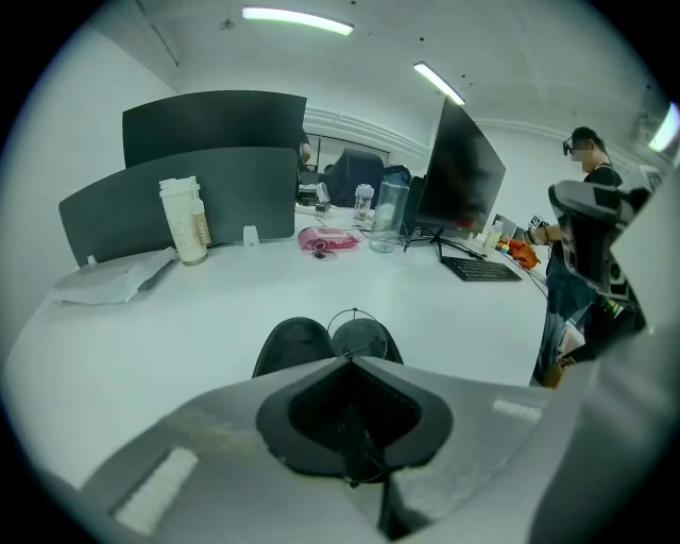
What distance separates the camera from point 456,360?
0.196m

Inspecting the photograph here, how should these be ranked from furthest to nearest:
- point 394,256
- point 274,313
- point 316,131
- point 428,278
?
point 316,131 → point 394,256 → point 428,278 → point 274,313

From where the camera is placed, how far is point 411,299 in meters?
0.309

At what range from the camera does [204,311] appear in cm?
20.7

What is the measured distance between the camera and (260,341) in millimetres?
191

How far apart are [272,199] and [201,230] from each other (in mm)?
186

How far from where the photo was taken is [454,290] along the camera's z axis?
14.05 inches

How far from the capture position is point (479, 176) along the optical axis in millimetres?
420

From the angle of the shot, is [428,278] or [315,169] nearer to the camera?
[428,278]

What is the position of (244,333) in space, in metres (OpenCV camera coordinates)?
(-0.140, 0.080, 0.196)

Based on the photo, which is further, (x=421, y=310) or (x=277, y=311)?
(x=421, y=310)

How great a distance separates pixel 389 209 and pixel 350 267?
0.204 m

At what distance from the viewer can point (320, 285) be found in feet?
1.015

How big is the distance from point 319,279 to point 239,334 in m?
0.177

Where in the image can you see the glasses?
[356, 311]

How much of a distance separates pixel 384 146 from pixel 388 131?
0.369 metres

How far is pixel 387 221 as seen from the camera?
0.440 m

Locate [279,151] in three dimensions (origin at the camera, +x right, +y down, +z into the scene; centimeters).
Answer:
(-15.6, -30.1, 31.2)
